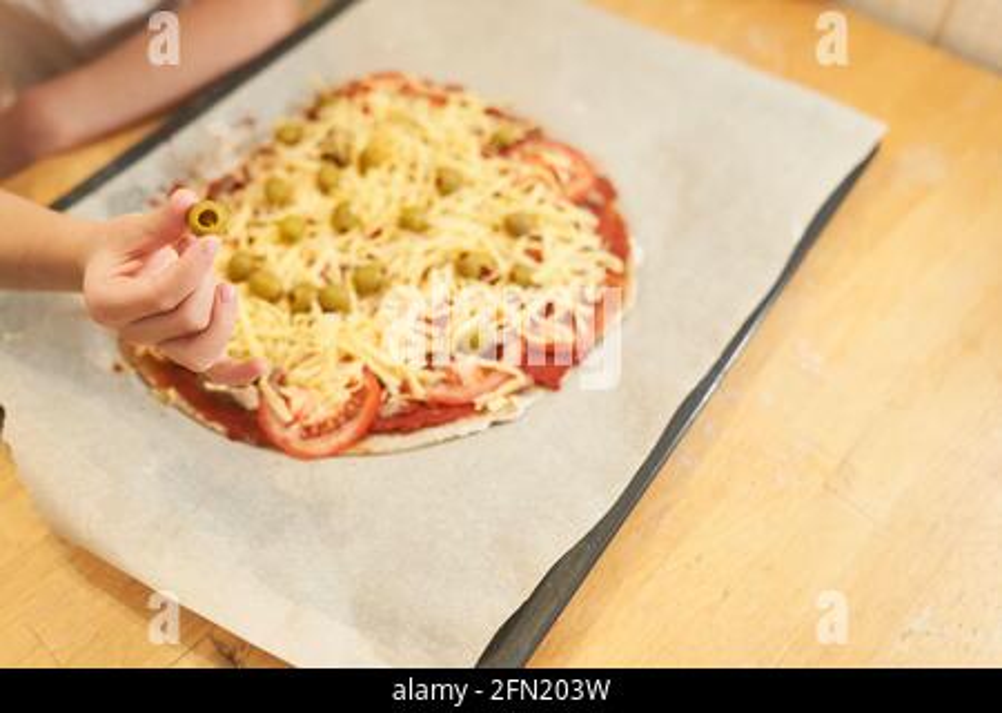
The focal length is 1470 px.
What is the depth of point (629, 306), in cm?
80.7
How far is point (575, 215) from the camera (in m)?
0.841
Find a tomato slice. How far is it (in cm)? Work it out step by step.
Location: (328, 428)
Edge pixels: (272, 442), (377, 408)
Size in the image = √((377 − 272)² + (442 − 408)²) = 110 px
True size ≈ 5.6 cm
Distance = focal length × true size ÷ size in the image = 1470 × 5.6 ÷ 110 = 74.8 cm
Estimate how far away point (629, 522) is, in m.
0.729
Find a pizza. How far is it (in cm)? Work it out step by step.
Location: (406, 270)
Edge pixels: (148, 382), (611, 186)
Size in the image = √((611 − 148)² + (382 − 186)²) = 503 px
True size ≈ 27.8 cm
Distance = focal length × true size ÷ size in the image = 1470 × 27.8 ÷ 503 = 81.2 cm
